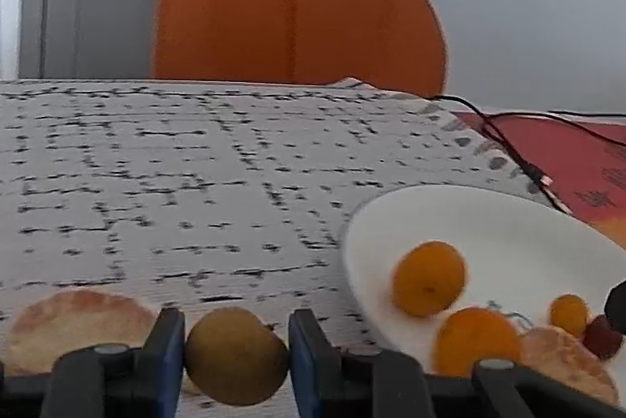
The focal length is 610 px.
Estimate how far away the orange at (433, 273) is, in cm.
29.4
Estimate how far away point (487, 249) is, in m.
0.341
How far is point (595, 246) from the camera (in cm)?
32.7
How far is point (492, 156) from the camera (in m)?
0.493
